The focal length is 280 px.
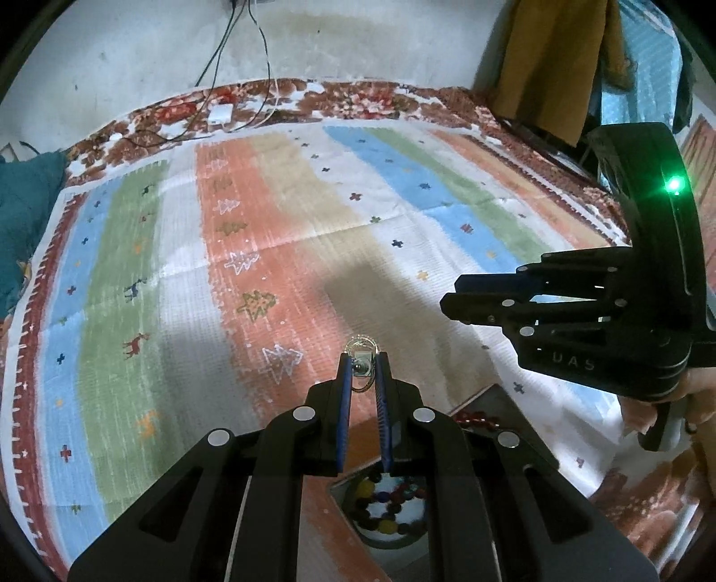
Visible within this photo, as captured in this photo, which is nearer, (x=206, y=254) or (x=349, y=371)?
(x=349, y=371)

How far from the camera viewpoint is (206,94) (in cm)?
60.7

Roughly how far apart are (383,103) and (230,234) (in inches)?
31.08

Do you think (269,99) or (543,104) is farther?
(543,104)

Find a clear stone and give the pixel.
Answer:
[361,354]

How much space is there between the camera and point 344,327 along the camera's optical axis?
0.269 metres

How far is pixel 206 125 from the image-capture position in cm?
55.7

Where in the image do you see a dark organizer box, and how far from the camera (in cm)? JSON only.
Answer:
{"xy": [497, 403], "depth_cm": 17.5}

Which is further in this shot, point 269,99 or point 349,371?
point 269,99

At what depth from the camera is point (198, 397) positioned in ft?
0.637

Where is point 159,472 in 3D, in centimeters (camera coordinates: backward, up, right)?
(-14.1, -14.3, -16.5)

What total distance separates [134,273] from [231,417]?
0.758 ft

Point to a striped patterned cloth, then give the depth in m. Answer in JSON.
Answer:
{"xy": [269, 233], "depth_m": 0.337}

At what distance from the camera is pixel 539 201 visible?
0.583m

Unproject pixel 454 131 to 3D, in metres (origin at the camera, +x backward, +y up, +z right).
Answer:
(-0.827, 0.594, 0.332)

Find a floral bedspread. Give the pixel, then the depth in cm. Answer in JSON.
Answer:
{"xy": [358, 101], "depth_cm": 75.5}

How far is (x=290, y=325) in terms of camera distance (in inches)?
10.21

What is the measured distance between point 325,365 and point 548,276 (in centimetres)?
19.3

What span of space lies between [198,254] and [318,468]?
1.033ft

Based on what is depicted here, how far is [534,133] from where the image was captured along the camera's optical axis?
941 mm

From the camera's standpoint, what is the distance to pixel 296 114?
646 millimetres
